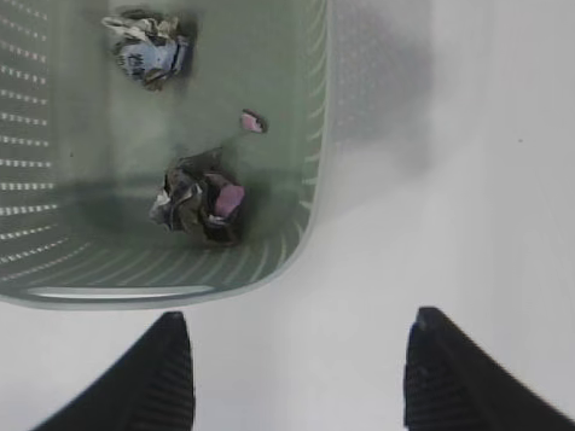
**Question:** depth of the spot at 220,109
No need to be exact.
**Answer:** Approx. 299 millimetres

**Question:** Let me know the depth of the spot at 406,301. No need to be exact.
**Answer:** Approx. 290 millimetres

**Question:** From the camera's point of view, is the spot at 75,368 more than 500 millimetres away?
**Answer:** Nope

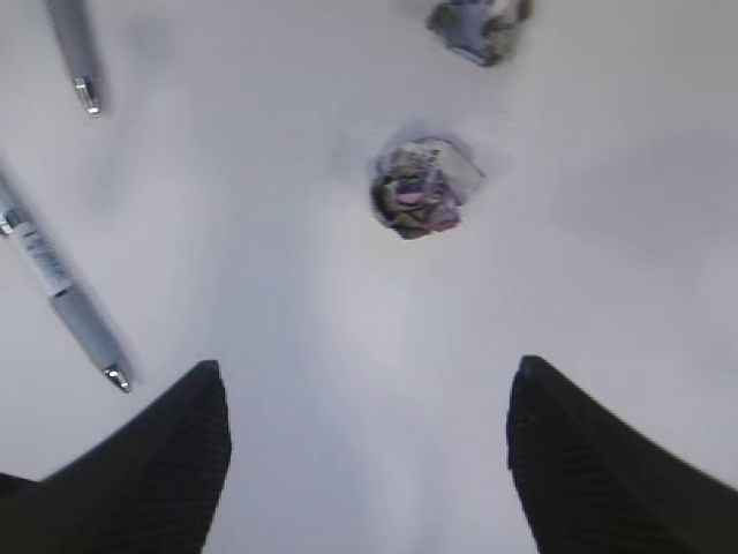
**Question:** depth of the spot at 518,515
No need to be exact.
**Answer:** Approx. 297 millimetres

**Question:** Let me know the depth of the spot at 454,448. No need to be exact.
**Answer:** Approx. 288 millimetres

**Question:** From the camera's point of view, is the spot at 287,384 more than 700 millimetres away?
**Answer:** Nope

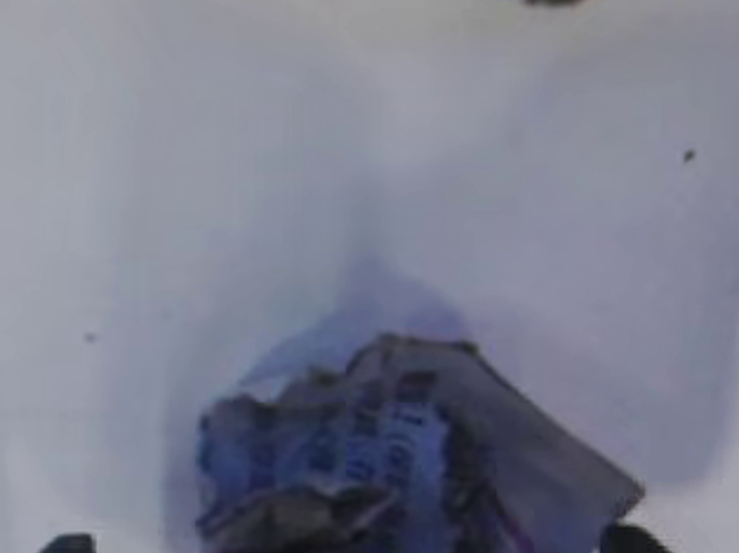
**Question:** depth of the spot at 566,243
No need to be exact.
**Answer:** Approx. 125 millimetres

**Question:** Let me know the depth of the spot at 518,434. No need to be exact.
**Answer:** Approx. 122 millimetres

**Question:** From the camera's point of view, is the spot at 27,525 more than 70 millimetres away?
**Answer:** Yep

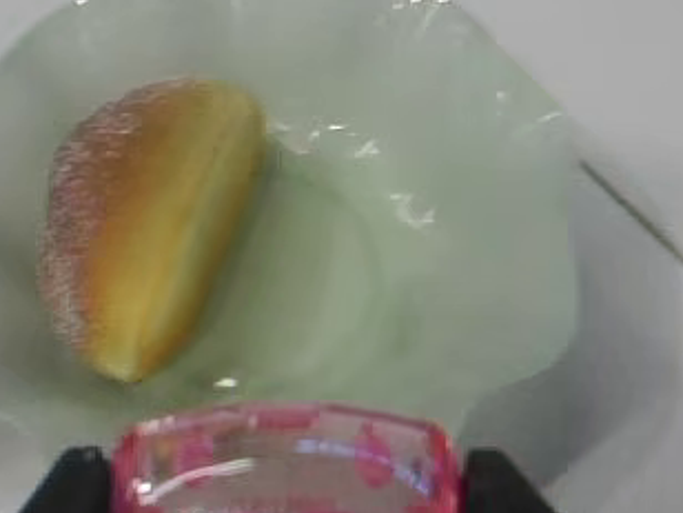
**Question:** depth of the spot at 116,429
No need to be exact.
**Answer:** Approx. 353 millimetres

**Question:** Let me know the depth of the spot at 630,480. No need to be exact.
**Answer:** Approx. 362 millimetres

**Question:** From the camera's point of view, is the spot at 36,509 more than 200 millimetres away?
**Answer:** Nope

